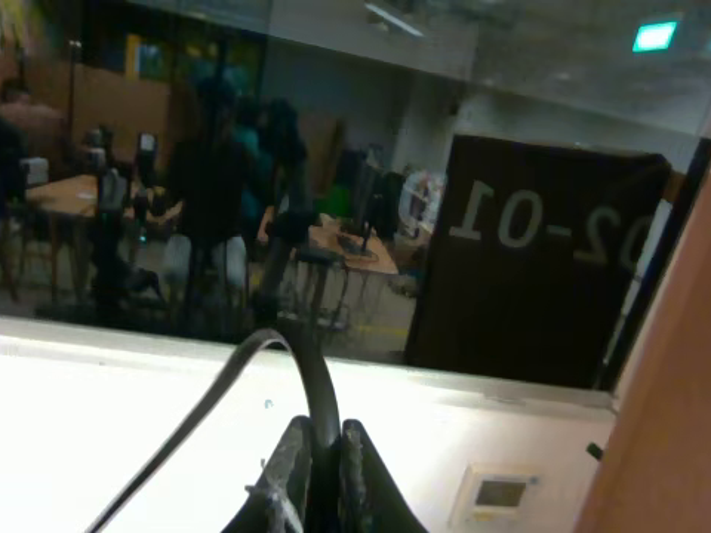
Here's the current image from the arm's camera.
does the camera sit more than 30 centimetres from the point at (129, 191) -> yes
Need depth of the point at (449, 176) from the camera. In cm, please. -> 69.3 centimetres
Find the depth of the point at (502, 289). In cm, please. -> 75.8 centimetres
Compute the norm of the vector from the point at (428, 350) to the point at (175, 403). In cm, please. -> 39.1 centimetres
